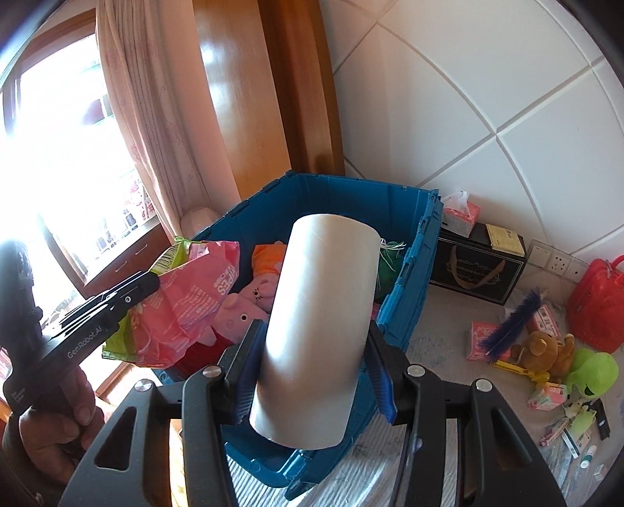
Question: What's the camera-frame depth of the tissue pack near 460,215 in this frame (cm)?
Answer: Approx. 49.1 centimetres.

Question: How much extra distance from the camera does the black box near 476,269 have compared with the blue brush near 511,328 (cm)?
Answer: Approx. 11.6 centimetres.

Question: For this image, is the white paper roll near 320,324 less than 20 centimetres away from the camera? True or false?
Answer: True.

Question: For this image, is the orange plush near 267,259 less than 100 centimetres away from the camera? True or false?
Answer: True.

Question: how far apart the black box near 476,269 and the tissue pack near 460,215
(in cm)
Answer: Approx. 15.4 centimetres.

